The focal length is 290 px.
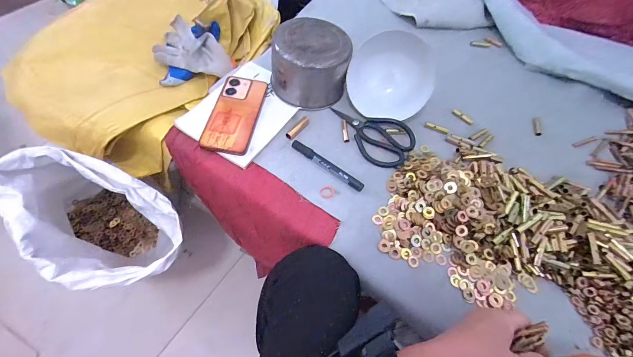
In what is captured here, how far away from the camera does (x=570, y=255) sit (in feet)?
1.342

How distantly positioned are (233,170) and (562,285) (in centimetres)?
50.4

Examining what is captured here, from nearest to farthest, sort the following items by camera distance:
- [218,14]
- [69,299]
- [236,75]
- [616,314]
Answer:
1. [616,314]
2. [236,75]
3. [218,14]
4. [69,299]

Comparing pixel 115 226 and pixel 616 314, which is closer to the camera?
pixel 616 314

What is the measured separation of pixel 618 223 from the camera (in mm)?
447

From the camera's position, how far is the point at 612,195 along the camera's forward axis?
1.581 feet

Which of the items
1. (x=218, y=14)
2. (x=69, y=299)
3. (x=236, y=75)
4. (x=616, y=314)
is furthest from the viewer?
(x=69, y=299)

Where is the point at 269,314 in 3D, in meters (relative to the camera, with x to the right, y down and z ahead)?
(-0.060, 0.173, 0.374)

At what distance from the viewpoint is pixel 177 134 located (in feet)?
1.596

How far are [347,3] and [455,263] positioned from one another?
23.10 inches

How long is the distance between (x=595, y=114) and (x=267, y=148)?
2.035 ft

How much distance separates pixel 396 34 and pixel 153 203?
1.761ft

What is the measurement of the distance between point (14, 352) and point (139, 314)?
0.812 ft

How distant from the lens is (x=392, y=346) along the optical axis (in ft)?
0.965

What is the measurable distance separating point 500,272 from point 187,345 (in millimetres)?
686

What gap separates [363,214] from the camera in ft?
1.455

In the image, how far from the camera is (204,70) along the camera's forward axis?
65.4cm

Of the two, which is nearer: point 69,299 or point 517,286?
point 517,286

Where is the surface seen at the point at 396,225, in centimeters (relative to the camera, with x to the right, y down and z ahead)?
(11.6, 6.8, 42.5)

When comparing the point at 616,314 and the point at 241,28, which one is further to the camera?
the point at 241,28

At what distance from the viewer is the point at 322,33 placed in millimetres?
494

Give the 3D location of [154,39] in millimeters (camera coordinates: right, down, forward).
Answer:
(-391, -335, 707)

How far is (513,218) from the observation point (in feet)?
1.388
